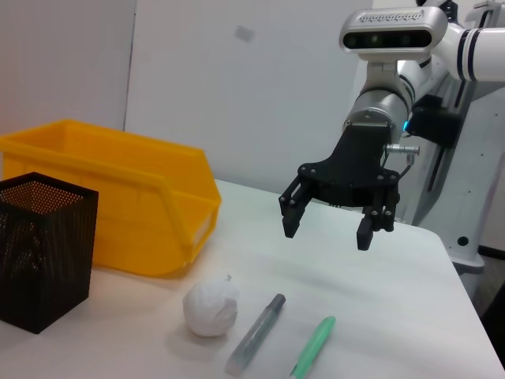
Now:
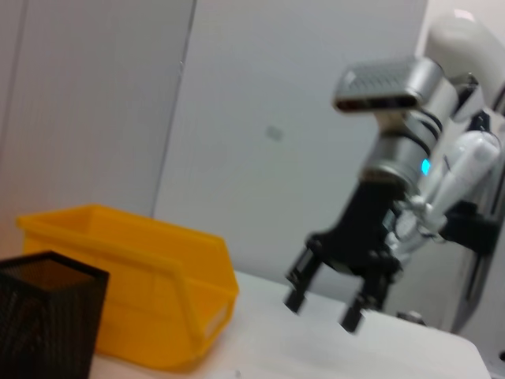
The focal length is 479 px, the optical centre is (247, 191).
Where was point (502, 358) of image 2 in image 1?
[460, 243]
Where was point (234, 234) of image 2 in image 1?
[210, 142]
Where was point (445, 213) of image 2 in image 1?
[412, 109]
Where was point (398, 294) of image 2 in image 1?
hidden
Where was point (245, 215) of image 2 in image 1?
[220, 123]
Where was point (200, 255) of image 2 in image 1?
[181, 168]
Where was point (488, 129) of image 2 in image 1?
[456, 21]
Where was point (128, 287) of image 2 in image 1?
[115, 203]
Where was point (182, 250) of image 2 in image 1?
[163, 164]
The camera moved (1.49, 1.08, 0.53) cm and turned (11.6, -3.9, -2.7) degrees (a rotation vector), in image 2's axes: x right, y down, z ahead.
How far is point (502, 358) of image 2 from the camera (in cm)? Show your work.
Same point in image 1: (460, 243)
Lens distortion: small
With the camera's turn undone = (460, 243) rotated by (-11.6, 3.9, 2.7) degrees = (506, 360)
Disparity in x = 506 - 502 = 4 px, too small to triangulate
Estimated depth ≈ 188.5 cm
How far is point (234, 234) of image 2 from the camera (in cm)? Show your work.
Same point in image 1: (210, 142)
Lens distortion: small
With the camera's turn undone = (210, 142) rotated by (-11.6, 3.9, 2.7) degrees = (243, 238)
Disparity in x = 243 - 234 = 9 px, too small to triangulate
Estimated depth ≈ 90.0 cm
